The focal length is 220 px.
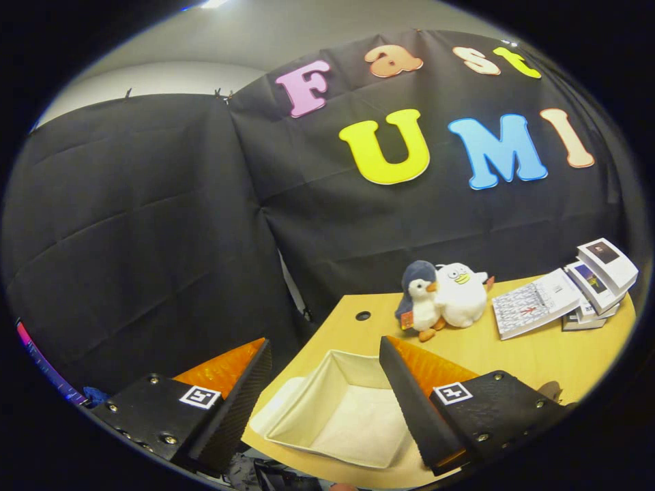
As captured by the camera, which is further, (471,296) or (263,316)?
(263,316)

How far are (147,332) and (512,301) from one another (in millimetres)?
1132

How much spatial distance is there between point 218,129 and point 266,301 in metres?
0.98

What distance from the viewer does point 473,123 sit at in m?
0.57

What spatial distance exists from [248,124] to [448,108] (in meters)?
0.92

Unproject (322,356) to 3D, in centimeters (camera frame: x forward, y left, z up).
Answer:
(60.5, 1.5, -38.9)

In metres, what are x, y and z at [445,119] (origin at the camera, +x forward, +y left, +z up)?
(0.618, -0.439, 0.543)

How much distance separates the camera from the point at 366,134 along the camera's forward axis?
775 millimetres

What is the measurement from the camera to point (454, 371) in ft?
0.27

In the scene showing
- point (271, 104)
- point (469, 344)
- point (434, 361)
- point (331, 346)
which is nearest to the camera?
point (434, 361)

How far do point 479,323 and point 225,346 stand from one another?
0.91 meters

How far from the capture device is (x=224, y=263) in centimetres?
83.7

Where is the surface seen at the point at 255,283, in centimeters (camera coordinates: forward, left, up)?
(95.2, 32.2, -19.2)

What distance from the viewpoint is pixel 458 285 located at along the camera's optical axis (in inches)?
19.87

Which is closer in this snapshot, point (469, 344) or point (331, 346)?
point (469, 344)

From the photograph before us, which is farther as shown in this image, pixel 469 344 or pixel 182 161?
pixel 182 161

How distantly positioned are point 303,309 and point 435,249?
798 mm

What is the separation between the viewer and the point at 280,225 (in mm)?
1071

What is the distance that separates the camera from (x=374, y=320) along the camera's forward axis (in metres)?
0.70

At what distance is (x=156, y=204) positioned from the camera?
1.997 feet

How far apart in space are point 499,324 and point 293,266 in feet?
3.13

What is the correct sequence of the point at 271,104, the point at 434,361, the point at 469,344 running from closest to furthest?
the point at 434,361
the point at 469,344
the point at 271,104

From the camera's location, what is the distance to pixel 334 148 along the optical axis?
0.84m
